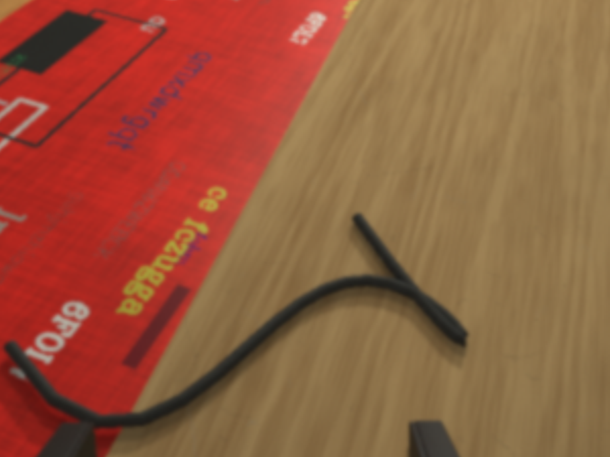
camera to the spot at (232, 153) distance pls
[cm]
about 32.8 centimeters
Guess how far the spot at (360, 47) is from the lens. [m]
about 0.400 meters
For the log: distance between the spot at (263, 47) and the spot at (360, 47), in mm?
about 51 millimeters
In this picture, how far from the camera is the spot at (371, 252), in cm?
about 28.6 centimeters
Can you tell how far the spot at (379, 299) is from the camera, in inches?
about 10.6 inches
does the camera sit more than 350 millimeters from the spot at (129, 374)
no
